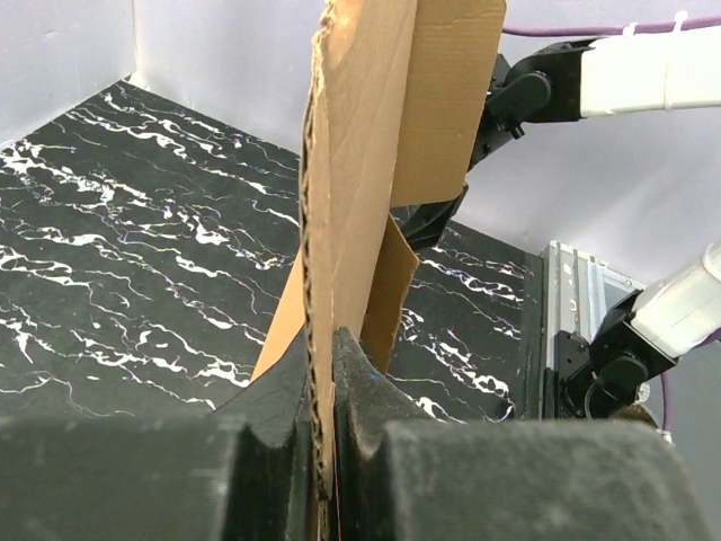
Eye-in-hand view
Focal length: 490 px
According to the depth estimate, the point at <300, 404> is 8.3 cm from the camera.
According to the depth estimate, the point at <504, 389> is 57.3 cm from the camera.
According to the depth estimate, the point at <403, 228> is 45.4 cm from the camera.
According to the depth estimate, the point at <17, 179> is 56.6 cm from the camera.
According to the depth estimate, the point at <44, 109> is 64.3 cm from the camera.
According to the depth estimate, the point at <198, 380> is 46.8 cm from the camera.
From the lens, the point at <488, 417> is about 54.0 cm away.
